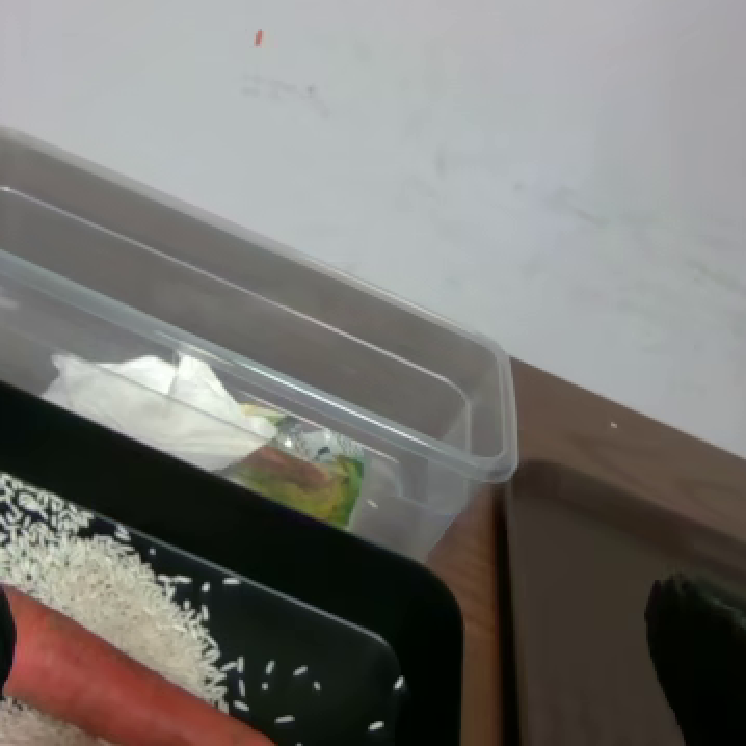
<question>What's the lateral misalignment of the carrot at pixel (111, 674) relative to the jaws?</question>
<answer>Left: 7.0 centimeters.</answer>
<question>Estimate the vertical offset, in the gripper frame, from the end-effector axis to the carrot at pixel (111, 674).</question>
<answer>Down: 11.0 centimeters.</answer>
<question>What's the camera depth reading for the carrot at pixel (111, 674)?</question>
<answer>21.6 centimeters.</answer>
